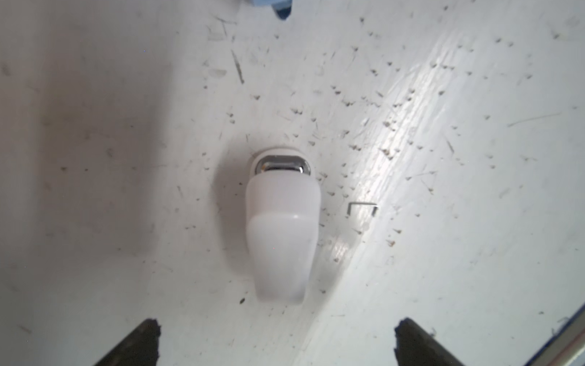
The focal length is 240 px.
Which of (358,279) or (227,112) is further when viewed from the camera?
(358,279)

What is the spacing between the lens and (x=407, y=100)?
10.4cm

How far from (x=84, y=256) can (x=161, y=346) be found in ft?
0.220

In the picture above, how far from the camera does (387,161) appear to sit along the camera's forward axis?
0.111m

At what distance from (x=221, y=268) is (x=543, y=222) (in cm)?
15.7

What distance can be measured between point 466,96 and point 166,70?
12.1cm

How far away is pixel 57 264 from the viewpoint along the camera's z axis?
12.1 cm

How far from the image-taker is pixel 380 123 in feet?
0.350

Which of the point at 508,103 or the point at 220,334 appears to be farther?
the point at 220,334

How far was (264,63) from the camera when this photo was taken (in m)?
0.097

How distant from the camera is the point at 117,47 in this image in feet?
0.306

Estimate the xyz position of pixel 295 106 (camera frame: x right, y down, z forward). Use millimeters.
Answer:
(1, -29, 103)

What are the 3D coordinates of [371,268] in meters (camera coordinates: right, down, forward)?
(0.040, 0.041, 0.128)

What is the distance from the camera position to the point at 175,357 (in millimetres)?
143

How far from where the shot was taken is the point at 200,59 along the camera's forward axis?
9.6 cm

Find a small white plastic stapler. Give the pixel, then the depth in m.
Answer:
(281, 238), 0.078 m

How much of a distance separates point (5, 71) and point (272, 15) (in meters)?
0.111
